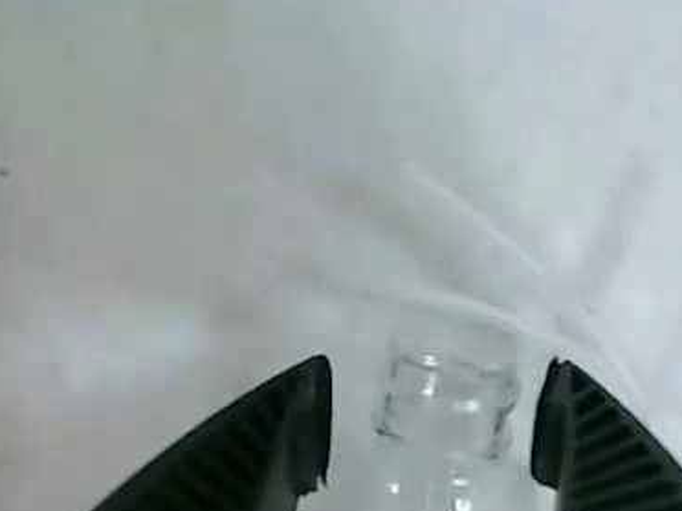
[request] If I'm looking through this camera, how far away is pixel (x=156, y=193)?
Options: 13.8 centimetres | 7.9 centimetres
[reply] 13.8 centimetres
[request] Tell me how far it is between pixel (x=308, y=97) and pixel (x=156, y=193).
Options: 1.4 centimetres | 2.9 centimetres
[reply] 2.9 centimetres
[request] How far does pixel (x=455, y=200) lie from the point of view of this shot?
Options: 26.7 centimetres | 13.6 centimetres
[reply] 13.6 centimetres
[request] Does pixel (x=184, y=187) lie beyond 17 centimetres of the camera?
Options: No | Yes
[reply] No
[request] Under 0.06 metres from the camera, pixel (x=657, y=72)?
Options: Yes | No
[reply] No
